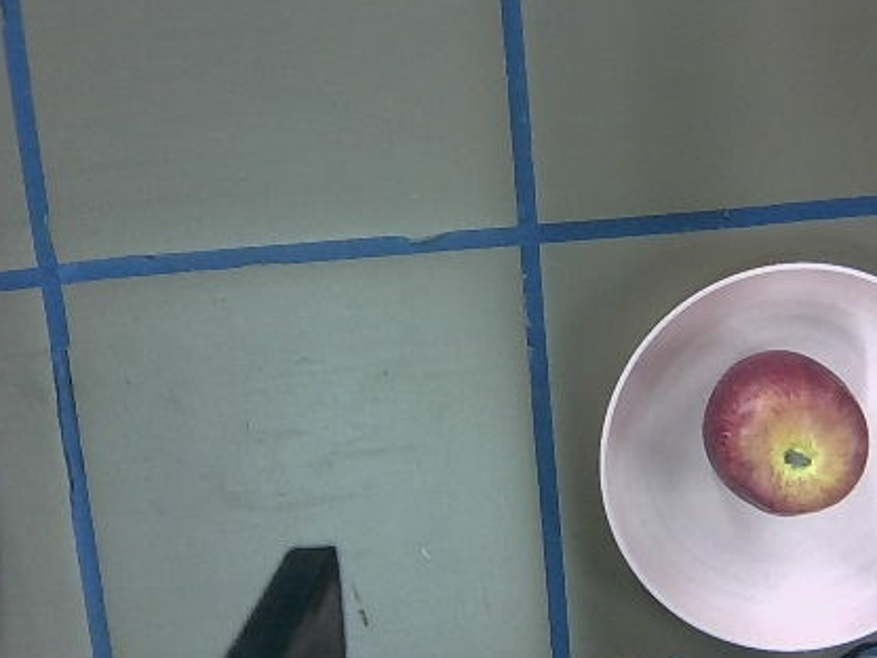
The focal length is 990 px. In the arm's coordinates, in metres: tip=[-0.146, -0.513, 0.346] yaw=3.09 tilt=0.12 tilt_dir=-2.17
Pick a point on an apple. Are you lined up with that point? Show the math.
Apple: at (785, 427)
Going straight down, the gripper lands at: (561, 336)
Error right in the image ≈ 0.096 m
Error up in the image ≈ -0.034 m
Image right, in the arm's axes = (cos(yaw), sin(yaw)) = (cos(3.09), sin(3.09)) = (-0.999, 0.052)
Image up, in the arm's axes = (-sin(yaw), cos(yaw)) = (-0.052, -0.999)
Move = error right × image right + error up × image up = 0.096 × (-0.999, 0.052) + (-0.034) × (-0.052, -0.999) = (-0.094, 0.039) m
Goal = tip + move = (-0.146, -0.513) + (-0.094, 0.039) = (-0.240, -0.474) m
Length of the move = √((-0.094)² + 0.039²) = 0.102 m
Lined up (within 0.02 m)? 0.102 ≥ 0.02, so no
